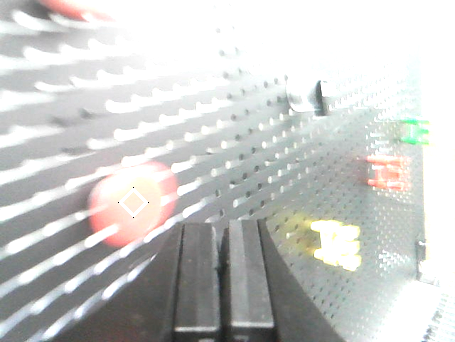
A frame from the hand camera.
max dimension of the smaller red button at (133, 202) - 2.3 in
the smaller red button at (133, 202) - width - 1.5 in
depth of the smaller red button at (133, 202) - 7.3 in
